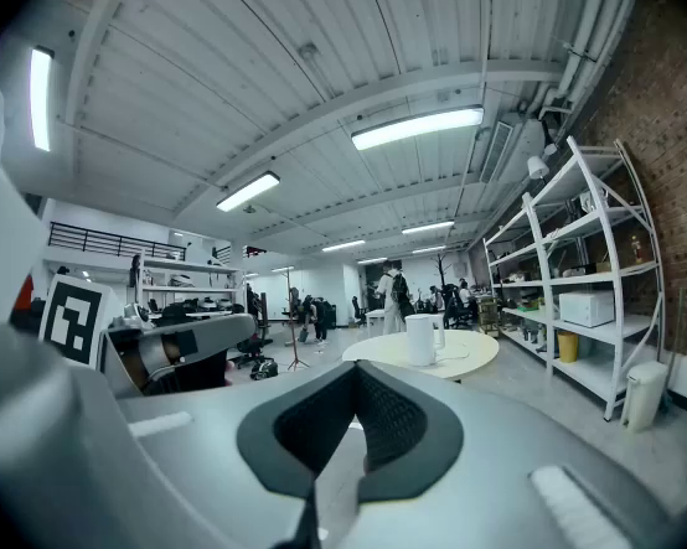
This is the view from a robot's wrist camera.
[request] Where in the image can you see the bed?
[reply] The camera can't see the bed from here.
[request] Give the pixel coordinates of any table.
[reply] column 464, row 356
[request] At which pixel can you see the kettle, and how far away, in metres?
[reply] column 423, row 338, 0.8 meters
